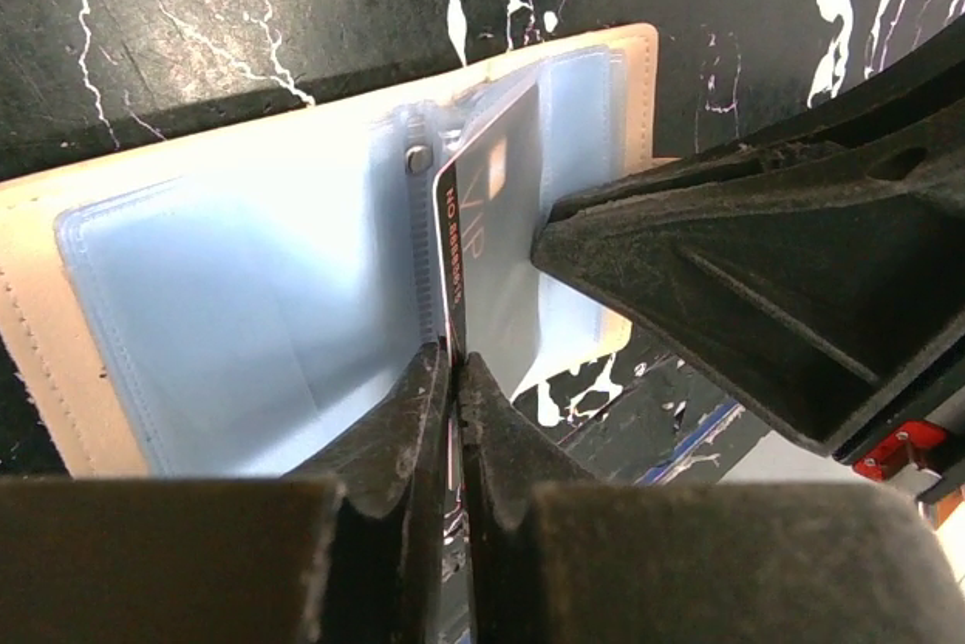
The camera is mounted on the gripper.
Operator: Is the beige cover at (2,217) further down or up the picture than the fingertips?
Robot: up
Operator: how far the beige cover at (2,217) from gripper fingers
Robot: about 8.8 cm
